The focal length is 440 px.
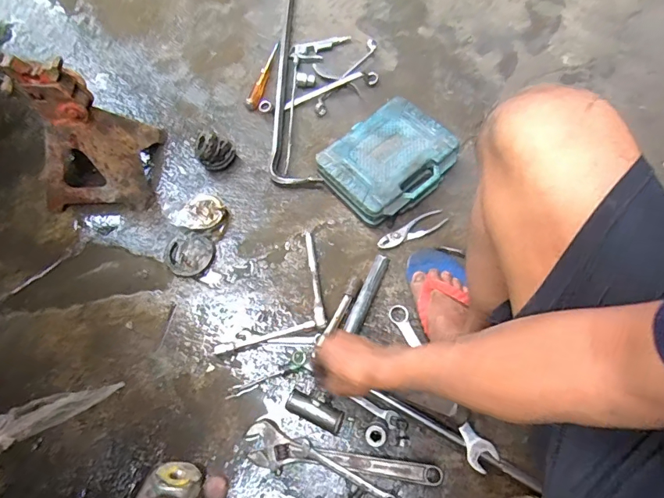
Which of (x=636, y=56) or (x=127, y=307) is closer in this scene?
(x=127, y=307)

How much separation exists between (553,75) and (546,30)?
0.417 feet

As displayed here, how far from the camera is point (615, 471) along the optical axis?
0.347 metres

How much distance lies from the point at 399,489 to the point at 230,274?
1.452 feet

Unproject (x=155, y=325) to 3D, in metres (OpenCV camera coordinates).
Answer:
(-0.296, 0.128, 0.742)

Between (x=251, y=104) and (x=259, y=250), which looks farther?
(x=251, y=104)

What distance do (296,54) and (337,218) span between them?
0.416 meters

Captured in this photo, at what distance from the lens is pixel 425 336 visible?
2.438ft

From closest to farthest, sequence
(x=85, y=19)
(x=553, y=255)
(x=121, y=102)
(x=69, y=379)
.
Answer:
(x=553, y=255)
(x=69, y=379)
(x=121, y=102)
(x=85, y=19)

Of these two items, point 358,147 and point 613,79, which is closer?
point 358,147

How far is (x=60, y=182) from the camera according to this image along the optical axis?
810mm

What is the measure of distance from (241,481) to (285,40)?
88.8 centimetres

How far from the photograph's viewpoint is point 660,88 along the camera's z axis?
0.970 meters

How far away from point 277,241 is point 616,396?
0.610 meters

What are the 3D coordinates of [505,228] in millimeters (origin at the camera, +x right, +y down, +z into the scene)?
(160, -19, 408)

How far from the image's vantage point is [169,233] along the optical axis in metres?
0.810

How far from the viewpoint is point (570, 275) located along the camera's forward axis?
380 millimetres

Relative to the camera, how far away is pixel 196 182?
0.868 meters

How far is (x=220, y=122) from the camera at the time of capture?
3.039 ft

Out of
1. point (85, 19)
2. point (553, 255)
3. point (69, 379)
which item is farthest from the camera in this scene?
point (85, 19)

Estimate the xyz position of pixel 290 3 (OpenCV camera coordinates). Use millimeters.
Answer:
(-100, -587, 1055)

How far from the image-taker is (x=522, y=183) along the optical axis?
38.1 cm

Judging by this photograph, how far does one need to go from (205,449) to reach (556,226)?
1.953 feet
